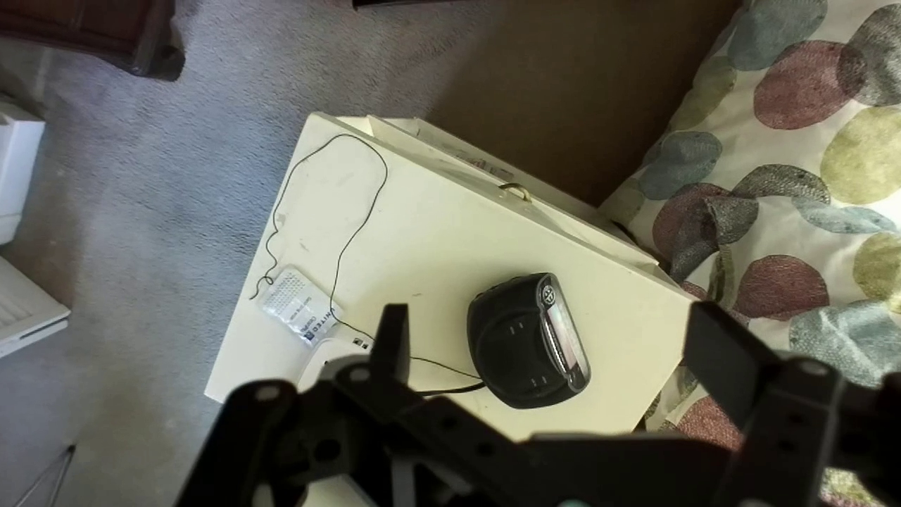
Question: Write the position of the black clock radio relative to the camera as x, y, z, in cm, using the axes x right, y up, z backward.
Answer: (7.5, -10.2, -50.3)

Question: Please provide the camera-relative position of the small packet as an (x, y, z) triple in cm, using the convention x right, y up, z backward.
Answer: (-17.5, -5.0, -56.2)

